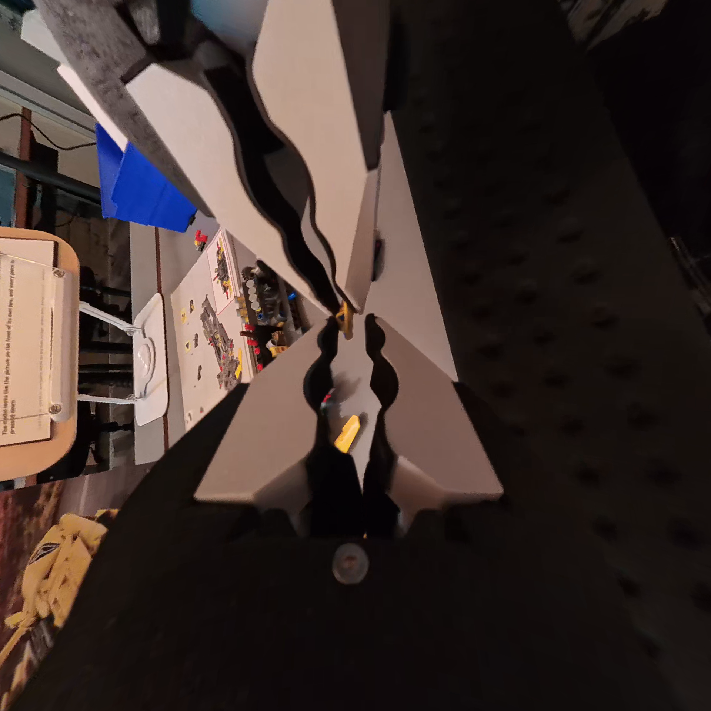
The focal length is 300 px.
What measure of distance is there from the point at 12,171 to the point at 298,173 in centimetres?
492.9

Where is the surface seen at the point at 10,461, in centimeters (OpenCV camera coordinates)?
(-42.0, 13.0, 36.4)

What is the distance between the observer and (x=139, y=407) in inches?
22.78

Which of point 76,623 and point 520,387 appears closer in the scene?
point 76,623

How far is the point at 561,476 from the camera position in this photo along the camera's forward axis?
0.138 meters

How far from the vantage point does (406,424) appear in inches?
3.19

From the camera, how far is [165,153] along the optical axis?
0.323 ft

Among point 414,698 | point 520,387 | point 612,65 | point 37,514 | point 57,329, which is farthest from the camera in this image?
point 57,329

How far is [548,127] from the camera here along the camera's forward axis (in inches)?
5.85

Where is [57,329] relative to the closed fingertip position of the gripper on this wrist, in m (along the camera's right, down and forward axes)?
(-0.399, -0.021, 0.246)

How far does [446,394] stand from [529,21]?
20.9cm

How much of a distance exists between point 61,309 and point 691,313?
607 millimetres

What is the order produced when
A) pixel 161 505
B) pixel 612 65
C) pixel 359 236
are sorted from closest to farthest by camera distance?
pixel 161 505 < pixel 359 236 < pixel 612 65

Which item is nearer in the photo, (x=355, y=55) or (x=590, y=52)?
(x=355, y=55)

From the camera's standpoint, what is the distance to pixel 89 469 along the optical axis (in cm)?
214.7

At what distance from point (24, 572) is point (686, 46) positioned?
0.674 metres

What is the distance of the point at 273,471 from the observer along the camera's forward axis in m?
0.068

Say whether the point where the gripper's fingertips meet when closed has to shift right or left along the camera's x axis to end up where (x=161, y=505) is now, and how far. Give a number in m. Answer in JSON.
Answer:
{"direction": "left", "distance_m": 0.040}

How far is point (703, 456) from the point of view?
11.1cm

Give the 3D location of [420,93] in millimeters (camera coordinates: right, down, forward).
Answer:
(43, -174, 198)

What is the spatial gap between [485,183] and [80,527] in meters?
0.530

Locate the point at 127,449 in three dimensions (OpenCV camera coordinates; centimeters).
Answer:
(-202.7, 83.3, 265.7)

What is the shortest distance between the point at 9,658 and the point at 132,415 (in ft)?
9.095

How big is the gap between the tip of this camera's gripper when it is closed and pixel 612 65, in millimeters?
231

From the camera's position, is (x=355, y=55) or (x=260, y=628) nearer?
(x=260, y=628)

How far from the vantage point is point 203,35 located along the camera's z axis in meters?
0.087

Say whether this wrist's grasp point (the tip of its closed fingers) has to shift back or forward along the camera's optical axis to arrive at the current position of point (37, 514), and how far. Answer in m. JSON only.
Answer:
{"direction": "forward", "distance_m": 0.182}
